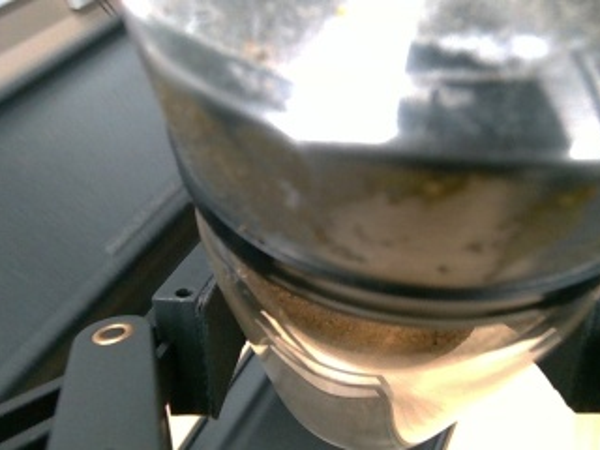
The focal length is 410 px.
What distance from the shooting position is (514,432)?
33.6 cm

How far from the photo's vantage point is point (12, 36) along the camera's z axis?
1013 mm

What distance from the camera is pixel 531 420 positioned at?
338 mm

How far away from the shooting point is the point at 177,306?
0.073 m

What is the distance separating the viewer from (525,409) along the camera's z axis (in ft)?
1.130

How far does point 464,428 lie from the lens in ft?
1.139

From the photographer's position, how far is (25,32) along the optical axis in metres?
1.011

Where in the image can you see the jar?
[377,282]
